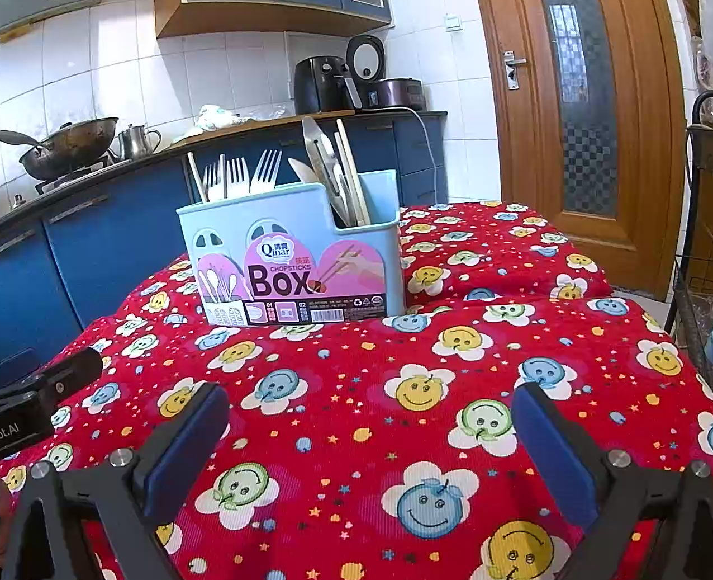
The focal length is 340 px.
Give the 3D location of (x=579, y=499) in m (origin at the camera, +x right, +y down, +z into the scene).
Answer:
(0.052, 0.049, 0.057)

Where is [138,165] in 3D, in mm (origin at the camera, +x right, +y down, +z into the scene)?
(-493, -278, 623)

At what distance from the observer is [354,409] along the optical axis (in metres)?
0.18

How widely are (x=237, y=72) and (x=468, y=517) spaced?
5.181ft

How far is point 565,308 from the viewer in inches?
8.74

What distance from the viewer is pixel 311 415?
17.9 centimetres

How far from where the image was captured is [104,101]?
0.83 meters

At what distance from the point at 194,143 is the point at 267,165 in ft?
1.83

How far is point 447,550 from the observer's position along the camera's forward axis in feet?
0.32

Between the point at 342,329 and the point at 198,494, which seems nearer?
the point at 198,494

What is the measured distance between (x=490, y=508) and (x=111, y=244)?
815 millimetres

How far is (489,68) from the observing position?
47.14 inches

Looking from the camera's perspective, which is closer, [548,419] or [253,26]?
[548,419]

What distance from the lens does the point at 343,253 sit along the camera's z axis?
0.827 feet

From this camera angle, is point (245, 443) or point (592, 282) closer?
point (245, 443)

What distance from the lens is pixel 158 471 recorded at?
0.06 meters

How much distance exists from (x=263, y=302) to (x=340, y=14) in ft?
4.95

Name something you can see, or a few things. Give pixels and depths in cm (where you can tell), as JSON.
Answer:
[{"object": "black wire rack", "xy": [681, 272]}, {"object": "wooden door", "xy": [574, 84], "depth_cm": 98.6}]
